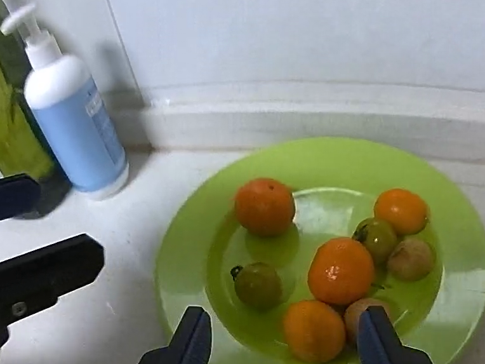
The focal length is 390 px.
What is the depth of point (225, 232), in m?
0.278
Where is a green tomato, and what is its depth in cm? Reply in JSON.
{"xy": [255, 282], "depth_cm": 22.6}
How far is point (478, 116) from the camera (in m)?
0.283
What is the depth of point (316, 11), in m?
0.264
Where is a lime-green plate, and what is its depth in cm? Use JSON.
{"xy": [336, 178], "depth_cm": 30.1}
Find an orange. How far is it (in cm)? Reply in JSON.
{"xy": [340, 276], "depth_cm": 21.1}
